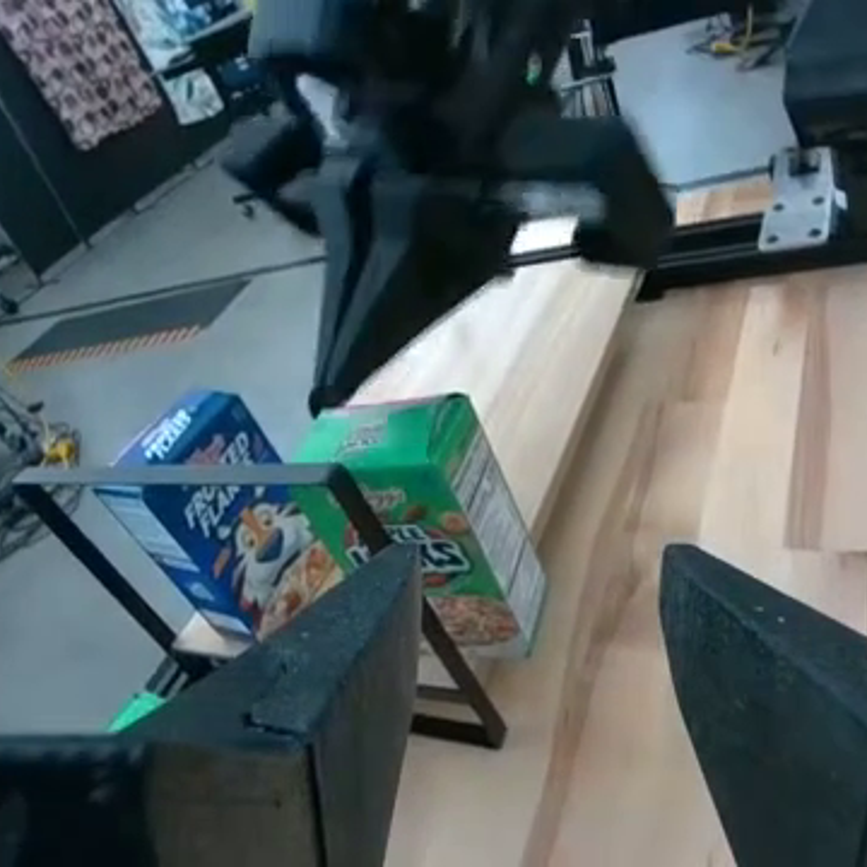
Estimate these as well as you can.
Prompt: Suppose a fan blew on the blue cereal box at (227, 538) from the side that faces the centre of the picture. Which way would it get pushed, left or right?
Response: left

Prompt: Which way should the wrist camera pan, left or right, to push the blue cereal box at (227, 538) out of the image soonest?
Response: right

